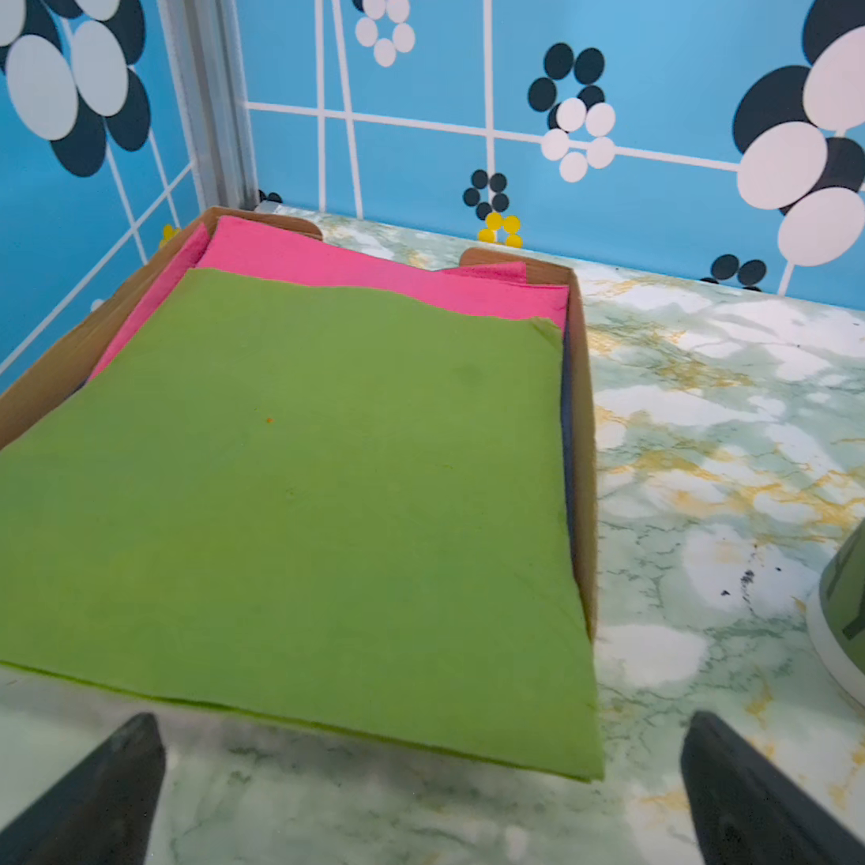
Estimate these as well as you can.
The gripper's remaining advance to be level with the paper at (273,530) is 2.9 inches.
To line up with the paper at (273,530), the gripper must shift left.
